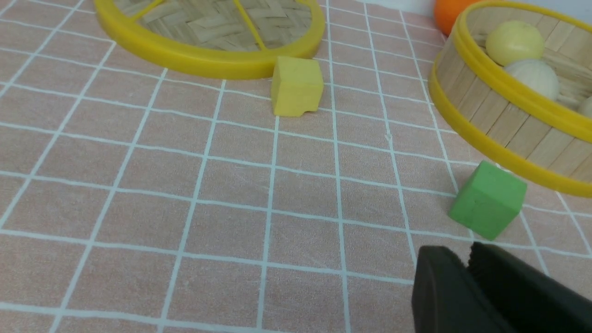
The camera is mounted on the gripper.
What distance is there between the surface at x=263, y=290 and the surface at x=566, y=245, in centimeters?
approximately 25.0 cm
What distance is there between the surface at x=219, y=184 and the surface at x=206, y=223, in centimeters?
approximately 3.6 cm
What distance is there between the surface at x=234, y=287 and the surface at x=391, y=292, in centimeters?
approximately 10.1 cm
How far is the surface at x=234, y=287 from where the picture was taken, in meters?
approximately 0.245 m
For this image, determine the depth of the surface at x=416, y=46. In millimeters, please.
approximately 517 mm
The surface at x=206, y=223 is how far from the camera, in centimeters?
approximately 27.2 cm
